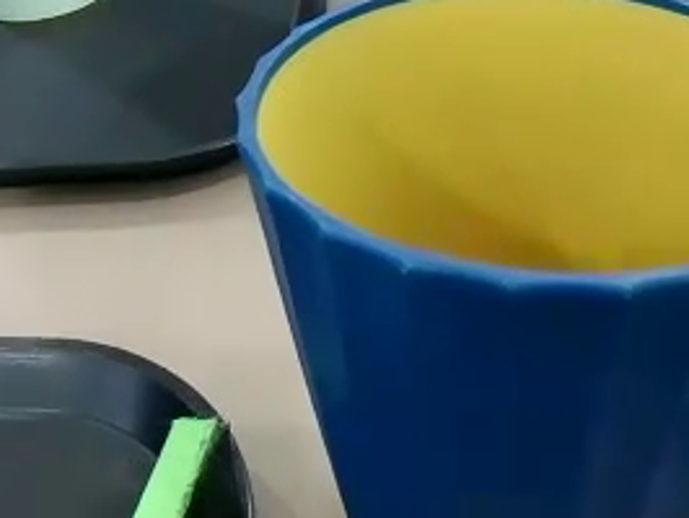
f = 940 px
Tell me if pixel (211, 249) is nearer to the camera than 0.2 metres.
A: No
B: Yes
A

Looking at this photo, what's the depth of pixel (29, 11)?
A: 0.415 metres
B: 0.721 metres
A

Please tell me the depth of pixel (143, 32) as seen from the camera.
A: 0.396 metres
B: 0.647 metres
A

